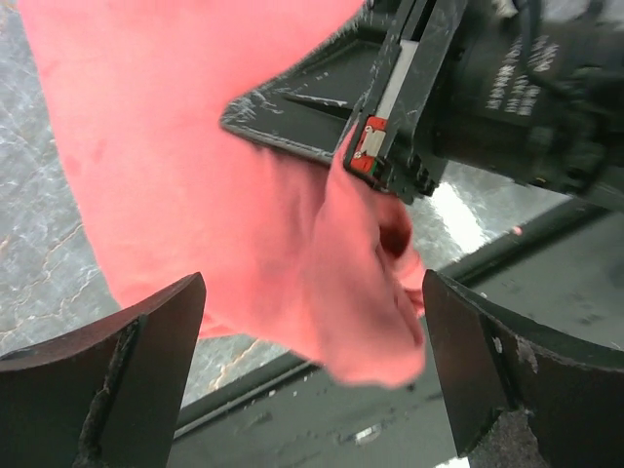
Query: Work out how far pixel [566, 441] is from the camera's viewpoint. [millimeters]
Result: 65 mm.
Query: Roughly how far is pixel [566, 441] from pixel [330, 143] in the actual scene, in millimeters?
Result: 129 mm.
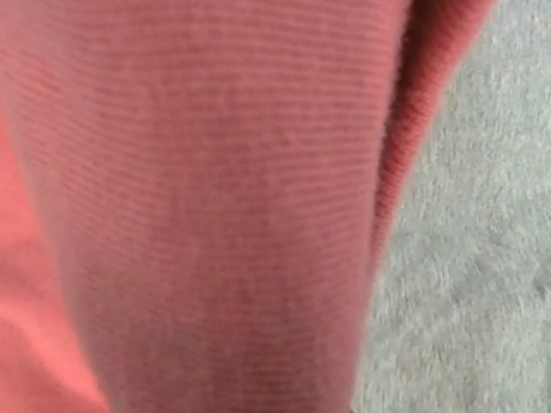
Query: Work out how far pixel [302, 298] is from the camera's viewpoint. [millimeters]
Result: 66 mm.
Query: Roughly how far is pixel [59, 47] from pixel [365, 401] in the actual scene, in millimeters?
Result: 174 mm.
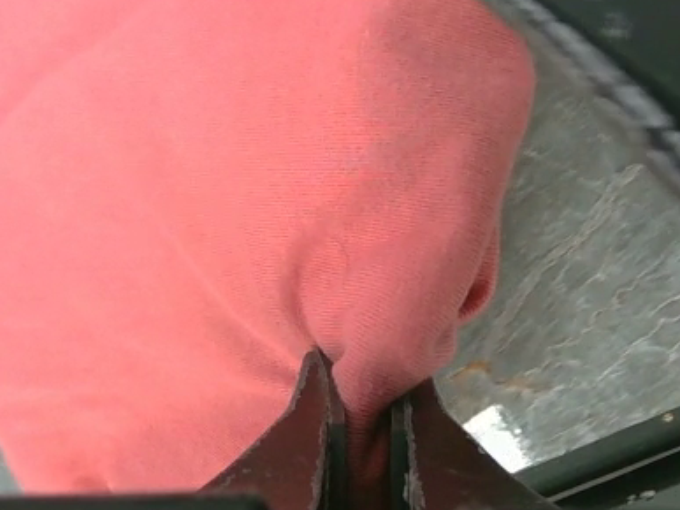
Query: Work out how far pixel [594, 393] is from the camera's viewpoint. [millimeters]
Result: 217 mm.
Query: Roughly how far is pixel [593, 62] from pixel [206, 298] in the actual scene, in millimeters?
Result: 133 mm.
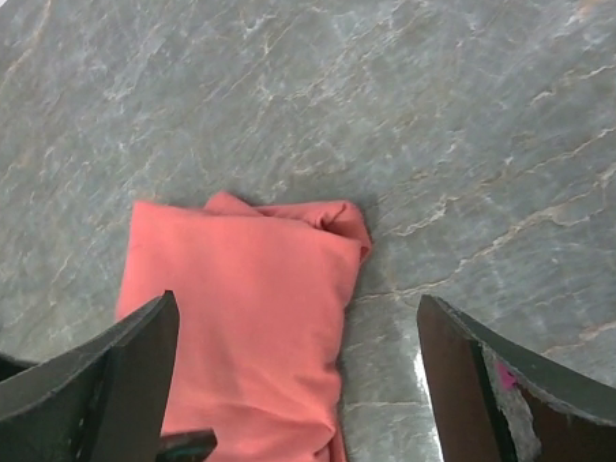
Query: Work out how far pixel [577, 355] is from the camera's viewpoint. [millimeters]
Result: 293 mm.
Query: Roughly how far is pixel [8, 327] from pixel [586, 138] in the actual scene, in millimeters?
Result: 621 mm.
